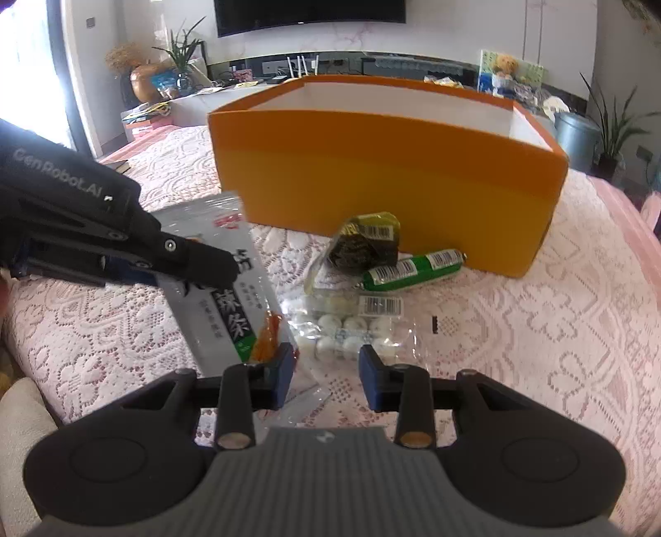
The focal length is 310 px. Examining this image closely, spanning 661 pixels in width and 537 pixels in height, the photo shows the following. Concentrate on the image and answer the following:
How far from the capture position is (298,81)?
1.179ft

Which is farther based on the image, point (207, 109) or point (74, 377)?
point (207, 109)

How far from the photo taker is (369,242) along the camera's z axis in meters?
0.199

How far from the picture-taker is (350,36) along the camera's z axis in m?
1.423

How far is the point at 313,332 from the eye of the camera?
194 millimetres

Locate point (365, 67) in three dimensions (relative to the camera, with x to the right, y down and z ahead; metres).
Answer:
(0.235, -1.295, 1.566)

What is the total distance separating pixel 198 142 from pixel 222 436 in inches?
23.66

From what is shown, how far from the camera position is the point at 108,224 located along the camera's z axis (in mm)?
72

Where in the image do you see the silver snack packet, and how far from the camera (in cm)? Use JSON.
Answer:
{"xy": [210, 318], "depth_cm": 13.8}

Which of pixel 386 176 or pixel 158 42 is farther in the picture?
pixel 158 42

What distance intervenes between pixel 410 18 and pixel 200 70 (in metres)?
1.482

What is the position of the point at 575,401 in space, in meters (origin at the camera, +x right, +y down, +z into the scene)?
(0.172, 0.085, 0.150)

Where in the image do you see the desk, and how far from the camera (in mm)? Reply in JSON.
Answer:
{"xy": [537, 330], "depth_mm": 196}

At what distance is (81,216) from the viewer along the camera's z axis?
66mm

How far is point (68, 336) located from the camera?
20.5cm

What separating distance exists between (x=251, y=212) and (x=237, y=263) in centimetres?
17.9

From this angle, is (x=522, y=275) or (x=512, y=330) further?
(x=522, y=275)

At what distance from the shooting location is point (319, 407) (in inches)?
6.71

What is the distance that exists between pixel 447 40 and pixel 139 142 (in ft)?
5.459
